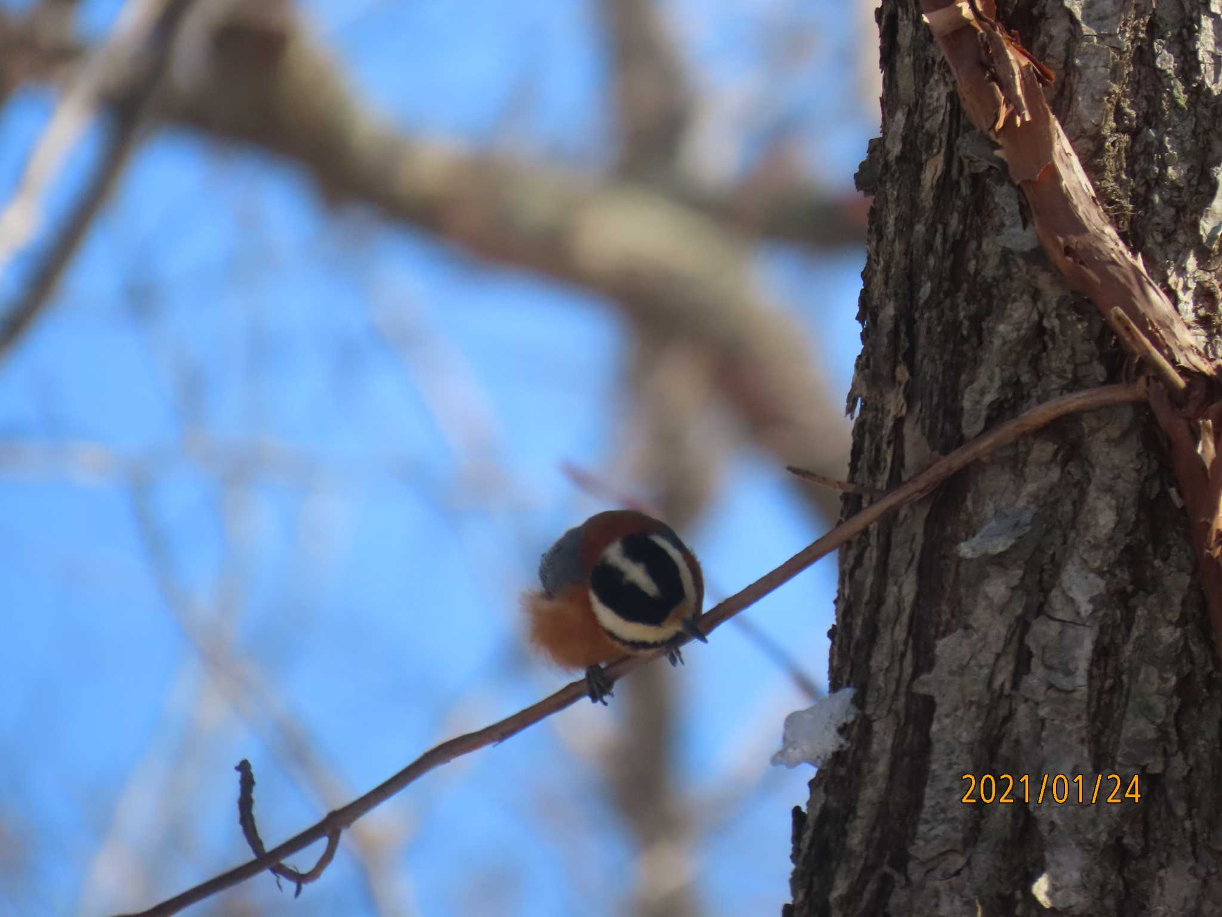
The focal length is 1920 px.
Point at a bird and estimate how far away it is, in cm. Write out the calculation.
Pixel: (614, 596)
Edge pixels: (538, 647), (687, 547)
Size in the image = √((687 − 538)² + (647 − 547)²) = 179 px
Real size ≈ 7.7 cm
Depth = focal length × real size / size in the image = 1920 × 7.7 / 179 = 82.6 cm
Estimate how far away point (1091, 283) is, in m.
0.540
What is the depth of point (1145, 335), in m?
0.534
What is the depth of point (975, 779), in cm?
54.6
